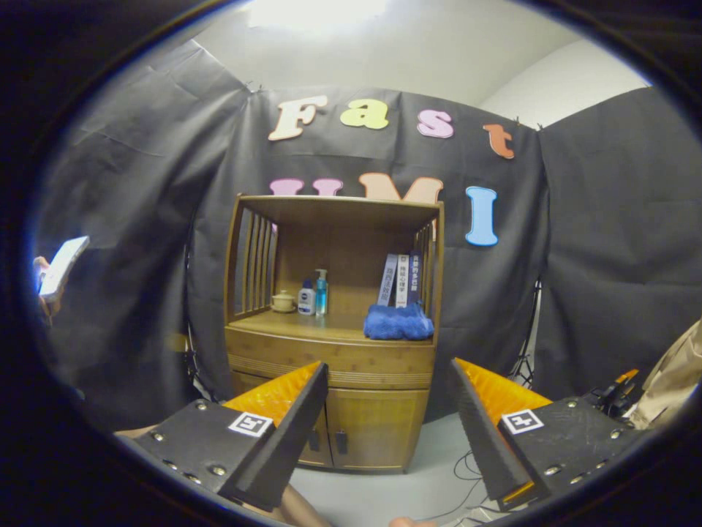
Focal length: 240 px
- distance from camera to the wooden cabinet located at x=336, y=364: 53 cm
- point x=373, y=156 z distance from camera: 95 cm
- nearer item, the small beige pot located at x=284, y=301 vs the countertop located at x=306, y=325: The countertop
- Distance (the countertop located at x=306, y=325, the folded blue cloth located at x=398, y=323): 28 cm
